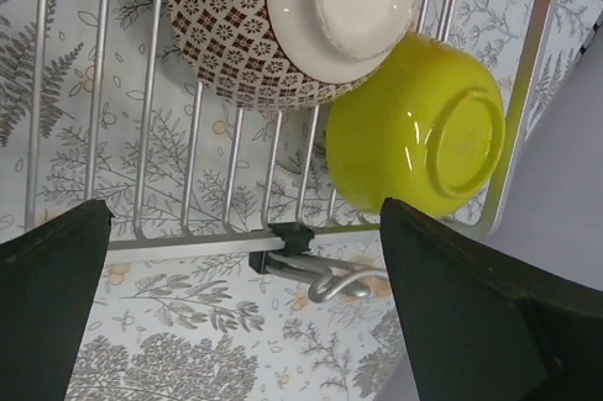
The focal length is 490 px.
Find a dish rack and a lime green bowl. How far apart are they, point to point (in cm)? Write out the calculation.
Dish rack: pixel (312, 270), depth ≈ 22.5 cm
Lime green bowl: pixel (415, 136), depth ≈ 23.8 cm
Offset across the image ≈ 8.2 cm
Depth offset = 23.8 - 22.5 = 1.3 cm
Straight-line distance = √(offset across the image² + depth offset²) = √(8.2² + 1.3²) = 8.3 cm
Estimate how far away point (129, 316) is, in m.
0.284
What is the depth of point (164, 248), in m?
0.208
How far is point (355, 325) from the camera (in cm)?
39.5
